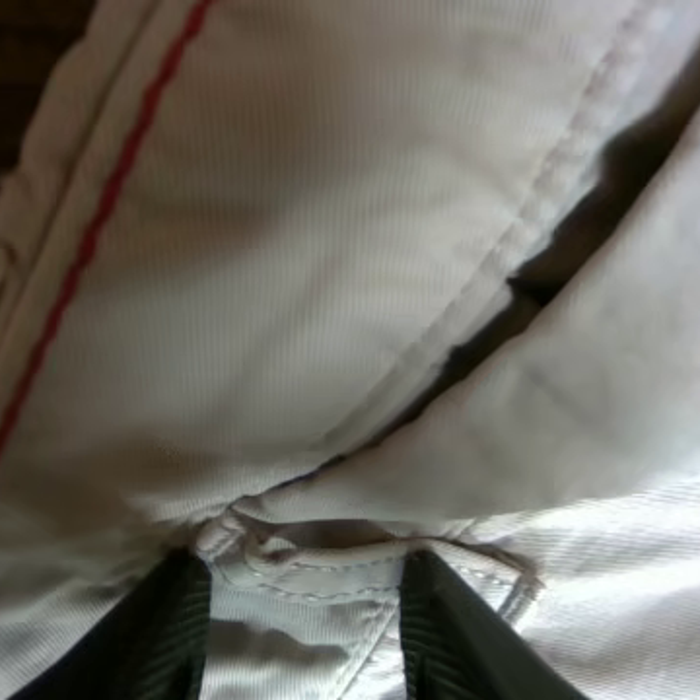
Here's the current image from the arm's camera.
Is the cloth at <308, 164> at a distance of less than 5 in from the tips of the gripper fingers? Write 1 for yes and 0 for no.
1

